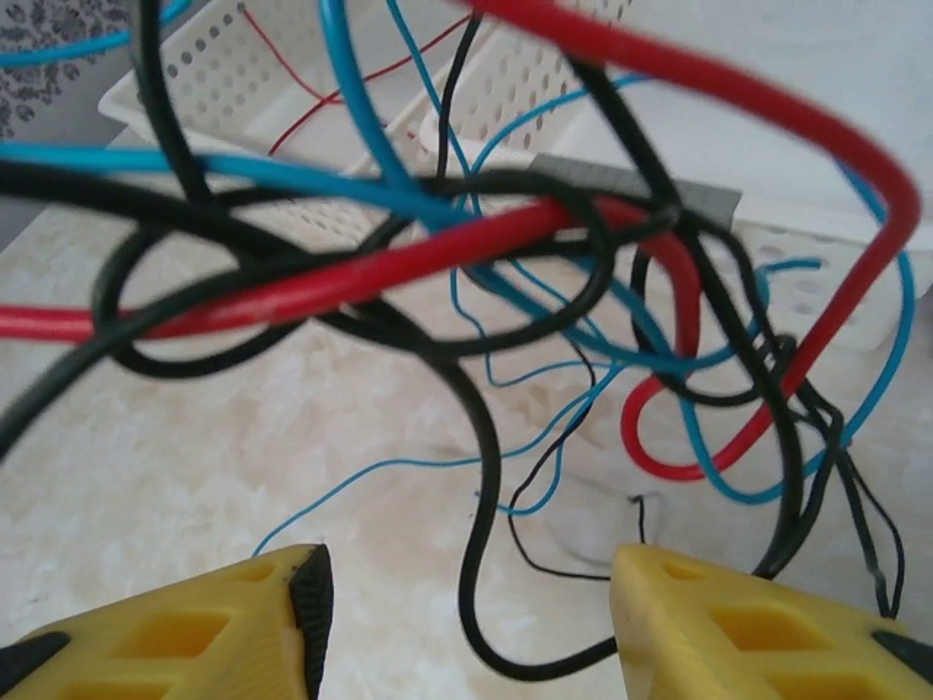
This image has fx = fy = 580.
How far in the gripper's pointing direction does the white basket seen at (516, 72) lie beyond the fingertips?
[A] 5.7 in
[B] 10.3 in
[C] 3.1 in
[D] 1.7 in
[B] 10.3 in
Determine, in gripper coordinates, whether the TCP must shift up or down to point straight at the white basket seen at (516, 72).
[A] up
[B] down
[A] up
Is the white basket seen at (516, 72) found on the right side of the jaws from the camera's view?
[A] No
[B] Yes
[B] Yes
